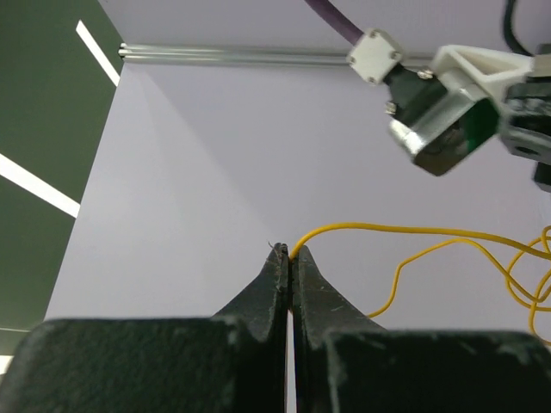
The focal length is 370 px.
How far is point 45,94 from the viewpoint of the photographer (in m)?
1.94

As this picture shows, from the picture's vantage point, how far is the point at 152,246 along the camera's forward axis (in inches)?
29.31

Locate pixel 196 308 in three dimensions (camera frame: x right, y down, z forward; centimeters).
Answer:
(-14.4, 18.8, 69.1)

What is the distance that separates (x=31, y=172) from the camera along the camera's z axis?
6.241ft

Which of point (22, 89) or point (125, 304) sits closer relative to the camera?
point (125, 304)

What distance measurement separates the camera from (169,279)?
0.72 m

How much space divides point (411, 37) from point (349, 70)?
0.15 metres

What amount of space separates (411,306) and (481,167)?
32.4cm

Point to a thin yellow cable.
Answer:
[438, 232]

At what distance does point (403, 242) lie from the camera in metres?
0.70

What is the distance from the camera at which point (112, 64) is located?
2.26 meters

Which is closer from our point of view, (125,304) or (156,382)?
(156,382)

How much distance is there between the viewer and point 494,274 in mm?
659

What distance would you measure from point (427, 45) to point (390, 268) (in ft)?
1.62

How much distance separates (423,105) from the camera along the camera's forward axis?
0.522ft

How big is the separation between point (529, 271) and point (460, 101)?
653 mm

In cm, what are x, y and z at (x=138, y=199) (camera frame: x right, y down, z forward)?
(-28.4, -1.5, 78.6)

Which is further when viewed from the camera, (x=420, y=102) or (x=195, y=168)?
(x=195, y=168)
